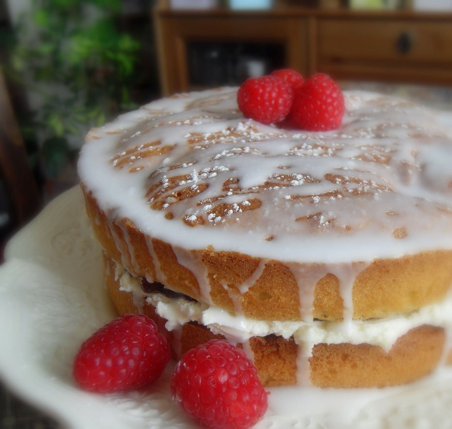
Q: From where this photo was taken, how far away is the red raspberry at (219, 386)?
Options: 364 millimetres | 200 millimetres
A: 200 millimetres
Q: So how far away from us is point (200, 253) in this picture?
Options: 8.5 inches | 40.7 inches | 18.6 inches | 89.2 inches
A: 8.5 inches
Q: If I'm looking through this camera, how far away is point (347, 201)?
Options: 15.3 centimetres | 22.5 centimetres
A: 22.5 centimetres
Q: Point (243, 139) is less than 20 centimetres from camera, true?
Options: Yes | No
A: No
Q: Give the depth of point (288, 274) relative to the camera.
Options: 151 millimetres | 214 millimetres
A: 214 millimetres
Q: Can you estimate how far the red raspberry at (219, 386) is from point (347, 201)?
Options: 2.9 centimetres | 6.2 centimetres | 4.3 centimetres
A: 6.2 centimetres
